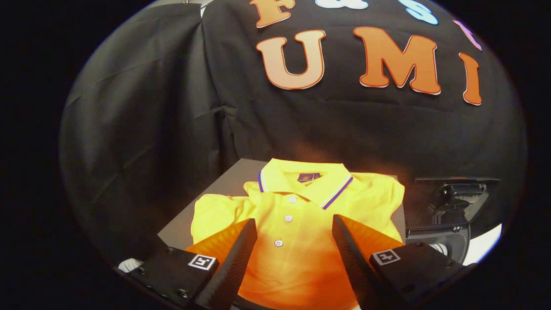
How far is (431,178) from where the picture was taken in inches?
22.69

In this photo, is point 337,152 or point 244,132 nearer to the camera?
point 337,152

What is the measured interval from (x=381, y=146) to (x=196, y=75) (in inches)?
44.71

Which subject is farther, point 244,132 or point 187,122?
point 244,132

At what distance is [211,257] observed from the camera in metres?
0.073

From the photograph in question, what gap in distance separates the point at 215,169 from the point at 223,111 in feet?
1.485

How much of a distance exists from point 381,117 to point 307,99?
376 mm

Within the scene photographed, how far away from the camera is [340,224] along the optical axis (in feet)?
0.419

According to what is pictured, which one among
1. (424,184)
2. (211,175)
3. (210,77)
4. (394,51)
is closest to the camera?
(394,51)

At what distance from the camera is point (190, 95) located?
2.654 feet

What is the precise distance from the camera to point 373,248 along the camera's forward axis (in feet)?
0.249

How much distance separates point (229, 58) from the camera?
811 millimetres

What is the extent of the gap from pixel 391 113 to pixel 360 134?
0.661ft

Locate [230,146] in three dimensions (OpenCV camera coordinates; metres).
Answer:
(-0.322, -0.068, 1.113)

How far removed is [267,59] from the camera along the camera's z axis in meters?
0.722

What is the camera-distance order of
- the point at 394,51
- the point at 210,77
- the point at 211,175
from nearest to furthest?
1. the point at 394,51
2. the point at 210,77
3. the point at 211,175

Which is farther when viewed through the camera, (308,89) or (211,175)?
(211,175)

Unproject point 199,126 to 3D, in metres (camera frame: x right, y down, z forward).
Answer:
(-0.472, -0.197, 0.909)

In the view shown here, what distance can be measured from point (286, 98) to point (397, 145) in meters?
0.639

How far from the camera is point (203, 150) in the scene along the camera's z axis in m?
0.969

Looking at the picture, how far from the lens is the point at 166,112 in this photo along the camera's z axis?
0.713 m

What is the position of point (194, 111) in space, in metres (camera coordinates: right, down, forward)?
(-0.494, -0.296, 0.859)

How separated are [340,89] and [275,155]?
0.609 m
